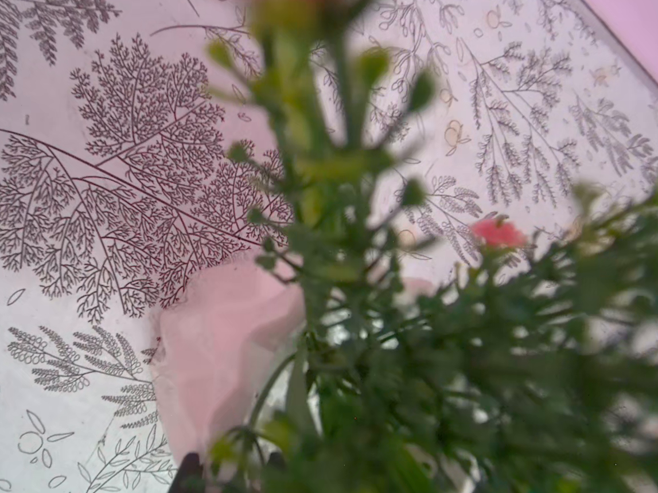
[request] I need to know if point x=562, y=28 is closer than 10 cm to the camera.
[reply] No.
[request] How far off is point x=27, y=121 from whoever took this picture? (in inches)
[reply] Its depth is about 4.6 in.
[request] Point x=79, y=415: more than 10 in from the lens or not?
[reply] No.
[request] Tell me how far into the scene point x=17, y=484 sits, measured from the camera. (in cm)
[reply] 11.6 cm or so.
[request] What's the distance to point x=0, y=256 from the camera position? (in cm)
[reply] 11.3 cm from the camera.
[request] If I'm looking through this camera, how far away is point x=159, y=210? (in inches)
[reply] 5.6 in.
